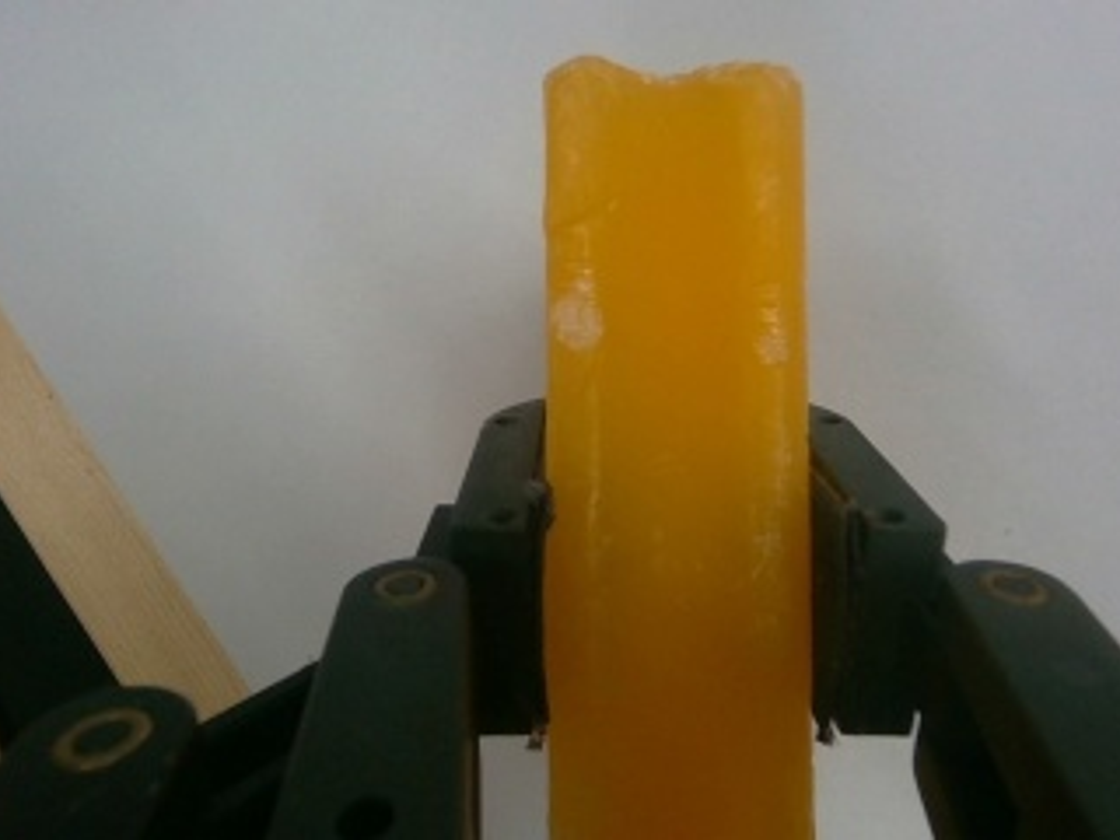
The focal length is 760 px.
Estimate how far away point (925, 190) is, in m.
0.178
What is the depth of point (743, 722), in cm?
8.1
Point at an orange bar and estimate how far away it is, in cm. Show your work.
Location: (677, 446)
Opposite edges: (547, 449), (806, 449)
Size in the image = 806 - 547 = 259 px
Actual size ~ 2.8 cm
Distance from the camera = focal length * actual size / size in the image = 760 * 2.8 / 259 = 8.2 cm
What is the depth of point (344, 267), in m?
0.176
